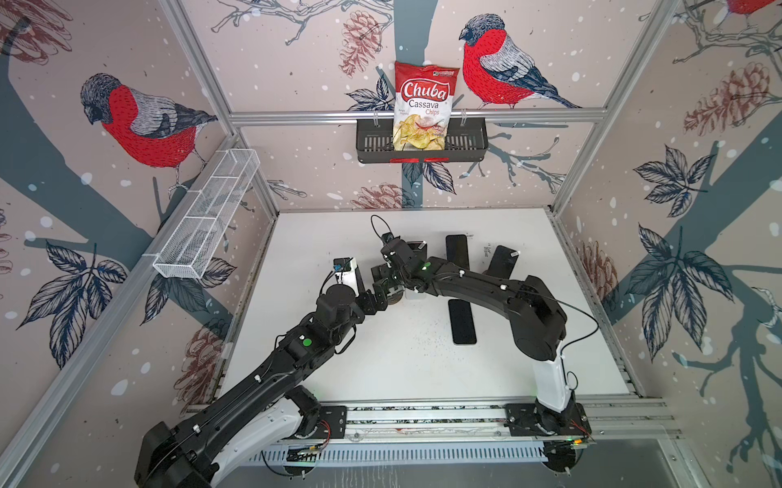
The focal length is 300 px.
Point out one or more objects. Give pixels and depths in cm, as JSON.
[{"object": "Chuba cassava chips bag", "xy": [422, 92], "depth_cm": 84.2}]
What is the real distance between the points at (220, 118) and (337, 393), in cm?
89.6
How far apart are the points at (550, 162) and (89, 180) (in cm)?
127.5
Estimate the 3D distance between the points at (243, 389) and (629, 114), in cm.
121.0
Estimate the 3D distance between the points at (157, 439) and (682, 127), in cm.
116.5
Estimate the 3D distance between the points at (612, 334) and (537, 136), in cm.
69.7
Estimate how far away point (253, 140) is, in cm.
102.8
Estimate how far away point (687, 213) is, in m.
0.689
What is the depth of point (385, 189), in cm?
121.1
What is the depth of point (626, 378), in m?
0.834
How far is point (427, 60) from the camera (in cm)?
86.3
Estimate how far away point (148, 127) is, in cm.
67.9
